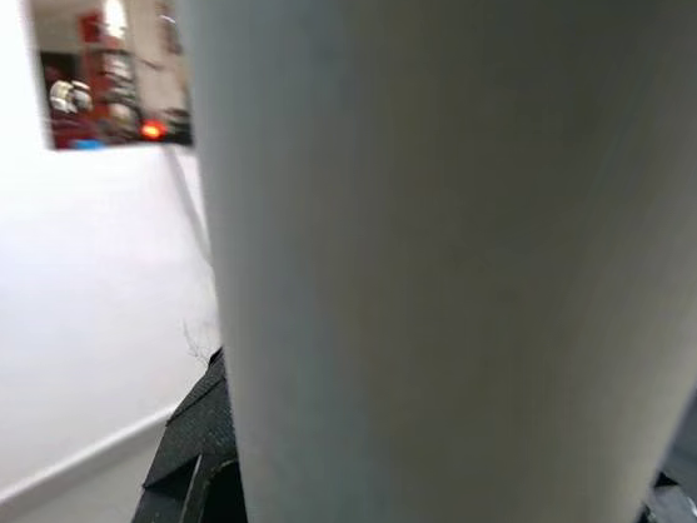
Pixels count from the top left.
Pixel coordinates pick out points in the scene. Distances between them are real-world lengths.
The Euclidean distance from point (362, 269) to point (636, 338) measures 1.1 in.
The vector from point (277, 35) to point (685, 292) has a length of 1.7 in.
Going straight from point (473, 69) to point (383, 162) covers 0.4 in.
